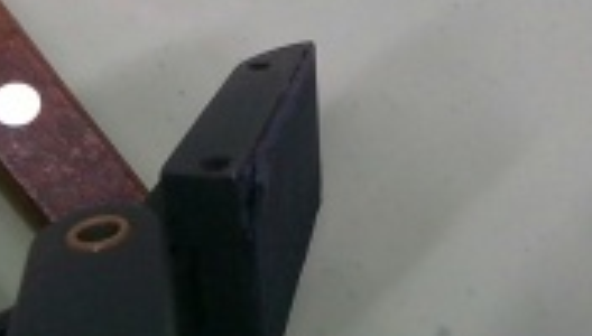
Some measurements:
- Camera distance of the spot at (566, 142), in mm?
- About 136 mm
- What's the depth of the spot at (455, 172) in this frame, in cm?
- About 13 cm
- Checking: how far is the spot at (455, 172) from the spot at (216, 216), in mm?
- About 67 mm
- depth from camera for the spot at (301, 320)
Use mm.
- About 113 mm
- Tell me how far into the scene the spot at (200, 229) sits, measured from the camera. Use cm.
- About 7 cm
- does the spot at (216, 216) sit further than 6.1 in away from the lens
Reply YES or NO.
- NO
